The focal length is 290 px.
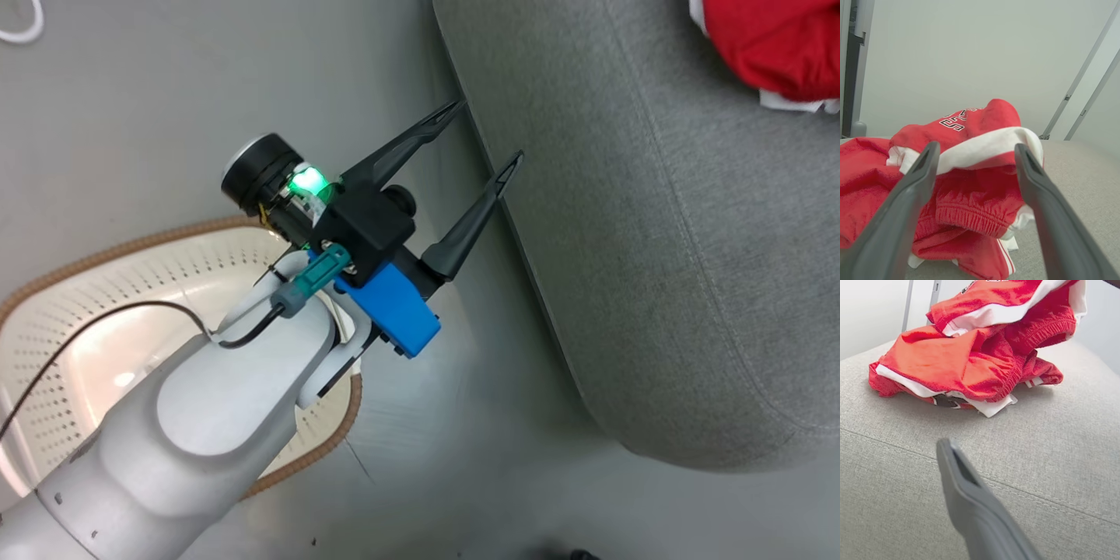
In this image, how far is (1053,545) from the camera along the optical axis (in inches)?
10.41

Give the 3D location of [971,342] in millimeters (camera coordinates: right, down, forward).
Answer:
(-9, -79, 309)

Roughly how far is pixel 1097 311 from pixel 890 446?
1209 millimetres

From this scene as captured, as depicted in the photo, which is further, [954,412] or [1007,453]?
[954,412]

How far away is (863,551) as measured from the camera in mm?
295

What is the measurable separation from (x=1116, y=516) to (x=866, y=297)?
95.7cm

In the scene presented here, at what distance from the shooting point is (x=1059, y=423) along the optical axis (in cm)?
35.3

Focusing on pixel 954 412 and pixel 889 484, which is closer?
pixel 889 484

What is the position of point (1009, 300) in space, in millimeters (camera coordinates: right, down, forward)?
(30, -129, 337)

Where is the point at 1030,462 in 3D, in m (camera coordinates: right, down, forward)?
(0.044, 0.039, 0.293)

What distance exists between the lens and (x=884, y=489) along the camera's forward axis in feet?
0.89

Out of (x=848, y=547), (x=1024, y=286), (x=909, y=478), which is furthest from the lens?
(x=1024, y=286)

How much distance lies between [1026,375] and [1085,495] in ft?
0.50

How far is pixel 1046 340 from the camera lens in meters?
0.37

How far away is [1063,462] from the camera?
30.1cm

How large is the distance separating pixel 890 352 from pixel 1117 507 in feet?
0.84

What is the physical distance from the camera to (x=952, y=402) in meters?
0.33

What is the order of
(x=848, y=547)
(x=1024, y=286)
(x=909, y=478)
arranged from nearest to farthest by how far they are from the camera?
(x=909, y=478) < (x=848, y=547) < (x=1024, y=286)

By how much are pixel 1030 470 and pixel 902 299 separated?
121.1cm

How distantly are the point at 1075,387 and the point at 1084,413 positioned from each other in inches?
3.48

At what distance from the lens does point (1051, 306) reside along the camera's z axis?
1.185 ft

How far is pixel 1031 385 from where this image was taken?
421mm

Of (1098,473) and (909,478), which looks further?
(1098,473)
